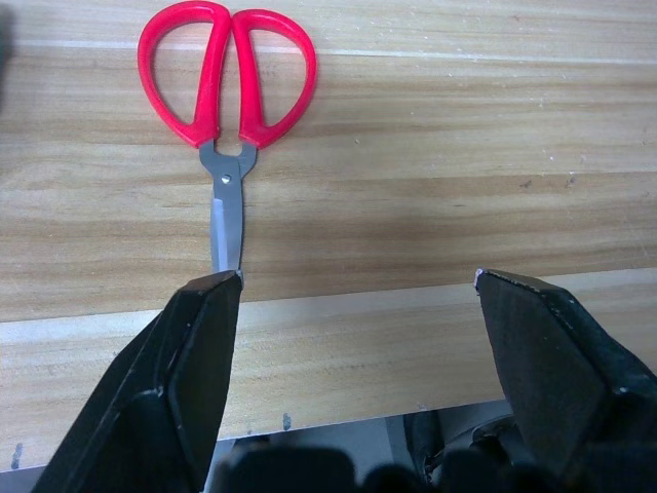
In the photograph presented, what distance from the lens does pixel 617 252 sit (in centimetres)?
21.5

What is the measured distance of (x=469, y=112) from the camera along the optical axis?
0.226m

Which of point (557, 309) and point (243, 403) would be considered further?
point (243, 403)

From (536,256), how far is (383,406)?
0.110m

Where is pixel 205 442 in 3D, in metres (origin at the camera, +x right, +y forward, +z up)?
(-0.022, 0.074, -0.036)

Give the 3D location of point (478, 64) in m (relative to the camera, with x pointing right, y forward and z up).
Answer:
(0.090, 0.238, 0.110)

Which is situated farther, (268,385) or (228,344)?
(268,385)

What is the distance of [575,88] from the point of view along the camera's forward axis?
24.4cm

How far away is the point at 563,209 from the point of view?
0.217 meters

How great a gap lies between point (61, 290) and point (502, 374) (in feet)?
0.558

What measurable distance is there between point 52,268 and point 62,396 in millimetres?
53

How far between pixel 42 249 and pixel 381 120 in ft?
0.561

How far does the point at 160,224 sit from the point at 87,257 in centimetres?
3.3

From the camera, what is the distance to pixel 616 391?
2.36 inches

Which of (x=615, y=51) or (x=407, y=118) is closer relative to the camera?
(x=407, y=118)

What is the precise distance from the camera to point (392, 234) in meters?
0.197

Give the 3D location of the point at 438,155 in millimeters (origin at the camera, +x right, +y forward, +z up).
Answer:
(59, 215, 49)

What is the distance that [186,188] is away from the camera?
18.7 centimetres

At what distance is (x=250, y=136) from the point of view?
194 millimetres

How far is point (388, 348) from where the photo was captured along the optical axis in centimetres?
18.1

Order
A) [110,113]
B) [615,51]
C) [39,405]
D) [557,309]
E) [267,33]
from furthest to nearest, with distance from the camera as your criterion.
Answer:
[615,51] > [267,33] > [110,113] > [39,405] > [557,309]

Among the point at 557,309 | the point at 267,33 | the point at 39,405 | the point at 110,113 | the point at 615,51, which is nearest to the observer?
the point at 557,309

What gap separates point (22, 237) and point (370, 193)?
0.513 ft
